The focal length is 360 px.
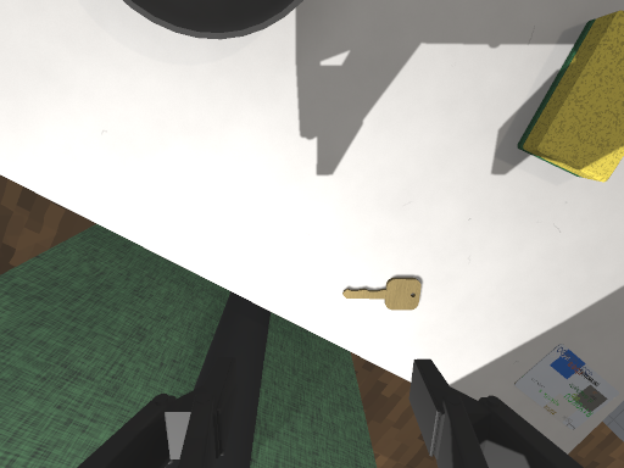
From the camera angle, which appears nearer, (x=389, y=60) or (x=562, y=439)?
(x=389, y=60)

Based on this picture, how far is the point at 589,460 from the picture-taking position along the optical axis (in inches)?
54.50

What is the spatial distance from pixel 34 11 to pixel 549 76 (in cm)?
32.5

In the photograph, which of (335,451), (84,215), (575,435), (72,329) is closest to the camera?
(84,215)

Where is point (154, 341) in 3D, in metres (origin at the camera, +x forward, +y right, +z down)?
(0.557, -0.246, 0.168)

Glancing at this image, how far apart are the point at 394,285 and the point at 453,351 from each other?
8.5cm

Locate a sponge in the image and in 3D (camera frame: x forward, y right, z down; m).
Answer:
(584, 105), at (0.219, 0.166, -0.079)

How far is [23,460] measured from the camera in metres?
0.34

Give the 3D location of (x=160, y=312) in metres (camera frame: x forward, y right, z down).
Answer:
(0.623, -0.264, 0.137)

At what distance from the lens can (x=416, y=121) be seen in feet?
0.80

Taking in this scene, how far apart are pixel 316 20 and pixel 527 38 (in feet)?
0.45

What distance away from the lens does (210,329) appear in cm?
65.7

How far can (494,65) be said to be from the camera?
0.23 metres

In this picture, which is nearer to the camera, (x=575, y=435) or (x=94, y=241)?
(x=575, y=435)

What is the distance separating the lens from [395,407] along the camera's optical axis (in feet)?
4.16

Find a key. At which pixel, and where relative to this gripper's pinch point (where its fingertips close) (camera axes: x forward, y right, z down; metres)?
(393, 294), offset (0.116, 0.057, -0.019)

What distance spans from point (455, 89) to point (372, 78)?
0.184ft

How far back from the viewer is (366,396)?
1.25m

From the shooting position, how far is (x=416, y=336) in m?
0.29
